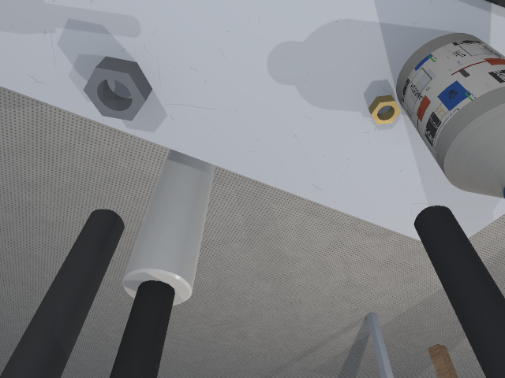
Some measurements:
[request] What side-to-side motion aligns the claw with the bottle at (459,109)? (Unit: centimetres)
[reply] 10.4 cm to the right
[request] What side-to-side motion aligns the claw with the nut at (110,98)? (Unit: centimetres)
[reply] 11.8 cm to the left
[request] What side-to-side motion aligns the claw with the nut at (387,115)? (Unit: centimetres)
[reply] 9.8 cm to the right
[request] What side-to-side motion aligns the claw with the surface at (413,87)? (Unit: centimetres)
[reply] 10.0 cm to the right
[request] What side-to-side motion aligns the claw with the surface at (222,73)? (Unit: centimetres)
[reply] 3.2 cm to the left
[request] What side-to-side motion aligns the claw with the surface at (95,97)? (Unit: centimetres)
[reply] 12.4 cm to the left
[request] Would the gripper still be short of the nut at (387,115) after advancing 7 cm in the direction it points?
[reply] yes
